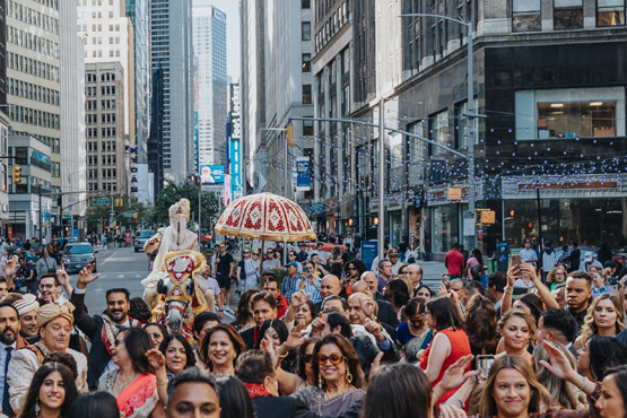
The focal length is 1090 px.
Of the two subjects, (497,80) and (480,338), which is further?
(497,80)

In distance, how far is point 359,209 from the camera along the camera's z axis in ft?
227

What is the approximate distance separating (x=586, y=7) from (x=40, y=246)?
34216 mm

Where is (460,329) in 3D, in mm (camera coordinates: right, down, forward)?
(1114, 928, 8565)

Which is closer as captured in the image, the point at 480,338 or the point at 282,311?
the point at 480,338

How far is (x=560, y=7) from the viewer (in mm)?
50809

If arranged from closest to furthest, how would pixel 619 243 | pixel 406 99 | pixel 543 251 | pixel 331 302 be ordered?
pixel 331 302
pixel 543 251
pixel 619 243
pixel 406 99

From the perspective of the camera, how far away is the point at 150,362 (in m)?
7.55

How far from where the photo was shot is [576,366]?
890 cm

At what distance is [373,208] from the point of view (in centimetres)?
7015

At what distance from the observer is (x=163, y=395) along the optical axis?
23.8 feet

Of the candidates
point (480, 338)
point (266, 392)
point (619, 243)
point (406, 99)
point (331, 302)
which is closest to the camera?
point (266, 392)

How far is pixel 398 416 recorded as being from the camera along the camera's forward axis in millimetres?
4984

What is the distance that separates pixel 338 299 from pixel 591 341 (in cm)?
416

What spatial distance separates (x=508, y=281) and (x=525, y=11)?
3822 cm

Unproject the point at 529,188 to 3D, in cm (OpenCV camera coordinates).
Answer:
(941, -91, 4967)

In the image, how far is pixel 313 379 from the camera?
719cm

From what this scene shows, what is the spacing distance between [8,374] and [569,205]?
4381cm

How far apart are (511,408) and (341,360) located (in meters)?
1.59

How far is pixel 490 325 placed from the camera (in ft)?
31.7

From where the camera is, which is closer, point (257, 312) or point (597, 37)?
point (257, 312)

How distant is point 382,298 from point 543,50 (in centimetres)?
3751

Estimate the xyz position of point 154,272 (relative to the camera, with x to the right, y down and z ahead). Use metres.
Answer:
(-2.20, 0.88, 14.87)
